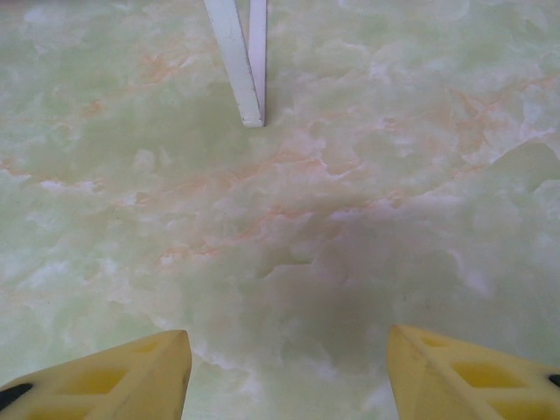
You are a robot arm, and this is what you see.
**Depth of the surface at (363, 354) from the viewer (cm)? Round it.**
About 16 cm.

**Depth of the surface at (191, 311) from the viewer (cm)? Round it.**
About 18 cm.

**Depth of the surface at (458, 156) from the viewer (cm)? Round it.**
About 20 cm.

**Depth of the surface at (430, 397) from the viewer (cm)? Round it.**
About 7 cm.

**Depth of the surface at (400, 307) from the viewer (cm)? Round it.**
About 17 cm.

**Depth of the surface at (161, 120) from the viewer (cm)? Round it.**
About 22 cm.

